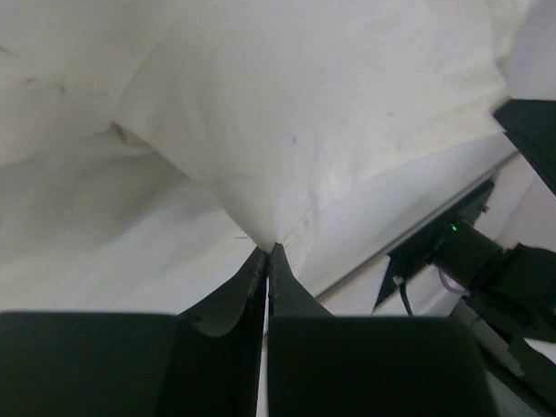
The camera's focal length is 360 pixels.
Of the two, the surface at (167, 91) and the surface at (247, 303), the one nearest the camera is the surface at (247, 303).
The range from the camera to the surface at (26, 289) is 13.3 cm.
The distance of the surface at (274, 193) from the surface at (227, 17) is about 8.8 cm.
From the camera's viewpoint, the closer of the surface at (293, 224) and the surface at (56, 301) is the surface at (56, 301).
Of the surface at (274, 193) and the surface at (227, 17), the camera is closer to the surface at (227, 17).
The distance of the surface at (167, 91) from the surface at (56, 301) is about 9.5 cm.
